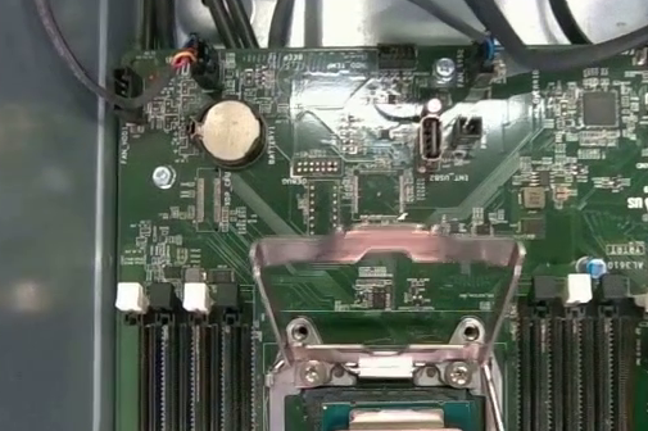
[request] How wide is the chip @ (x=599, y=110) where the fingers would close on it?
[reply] Around 1.1 cm.
